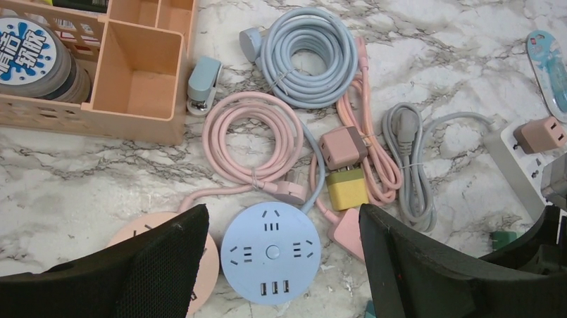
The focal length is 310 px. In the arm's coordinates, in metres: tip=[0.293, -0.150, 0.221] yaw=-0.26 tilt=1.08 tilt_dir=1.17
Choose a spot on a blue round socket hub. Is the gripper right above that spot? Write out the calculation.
Blue round socket hub: at (272, 253)
Spot straight below the gripper: (244, 221)
Error right in the picture ≈ 0.029 m
Error up in the picture ≈ -0.033 m
Picture right, in the arm's axes = (cos(yaw), sin(yaw)) = (cos(-0.26), sin(-0.26)) = (0.966, -0.257)
Picture up, in the arm's axes = (-sin(yaw), cos(yaw)) = (0.257, 0.966)
Move = error right * picture right + error up * picture up = 0.029 * (0.966, -0.257) + (-0.033) * (0.257, 0.966) = (0.020, -0.039) m
New position = tip + move = (0.293, -0.150) + (0.020, -0.039) = (0.313, -0.189) m
Length of the move = sqrt(0.020^2 + (-0.039)^2) = 0.044 m
Lined up (within 0.02 m)? 0.044 >= 0.02, so no
